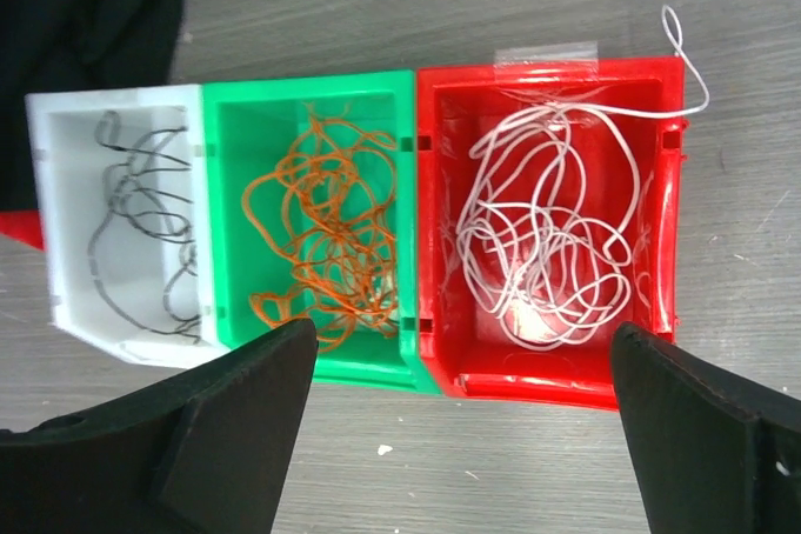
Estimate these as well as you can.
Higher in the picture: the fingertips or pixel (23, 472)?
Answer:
The fingertips
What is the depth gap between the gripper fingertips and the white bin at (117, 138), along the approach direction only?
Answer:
About 18.9cm
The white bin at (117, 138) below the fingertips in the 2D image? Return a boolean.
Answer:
False
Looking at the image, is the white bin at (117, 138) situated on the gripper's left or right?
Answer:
Left
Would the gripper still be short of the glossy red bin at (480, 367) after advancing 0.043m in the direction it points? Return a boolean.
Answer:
True
